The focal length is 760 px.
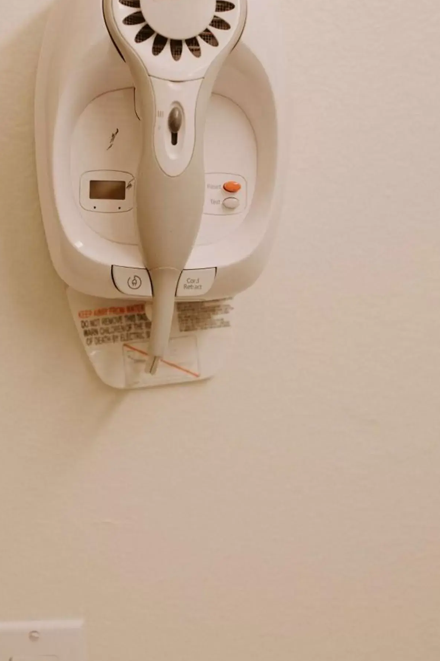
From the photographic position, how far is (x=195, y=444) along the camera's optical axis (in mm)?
739

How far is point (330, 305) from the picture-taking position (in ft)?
2.48

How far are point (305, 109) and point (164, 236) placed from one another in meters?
0.22

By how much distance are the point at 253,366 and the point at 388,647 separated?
324 millimetres

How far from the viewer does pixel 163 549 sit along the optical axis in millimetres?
742

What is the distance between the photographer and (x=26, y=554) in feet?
2.36

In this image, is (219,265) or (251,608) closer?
(219,265)

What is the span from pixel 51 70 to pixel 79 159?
8 cm

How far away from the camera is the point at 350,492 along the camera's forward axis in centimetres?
78

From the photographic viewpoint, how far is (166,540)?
741 millimetres

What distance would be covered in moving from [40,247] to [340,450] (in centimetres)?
36

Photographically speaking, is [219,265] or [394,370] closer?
[219,265]

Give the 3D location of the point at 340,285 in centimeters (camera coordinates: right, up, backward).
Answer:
(12, 4, -76)

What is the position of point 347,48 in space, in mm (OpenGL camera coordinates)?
(124, 275, -735)

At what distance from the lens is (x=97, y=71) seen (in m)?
0.62

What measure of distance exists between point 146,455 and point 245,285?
194 mm

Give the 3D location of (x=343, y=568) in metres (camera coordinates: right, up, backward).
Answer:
(0.12, -0.24, -0.78)

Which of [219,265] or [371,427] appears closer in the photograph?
[219,265]

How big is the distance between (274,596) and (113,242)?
1.28 ft

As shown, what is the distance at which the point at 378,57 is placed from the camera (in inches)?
29.2

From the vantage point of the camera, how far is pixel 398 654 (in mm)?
805
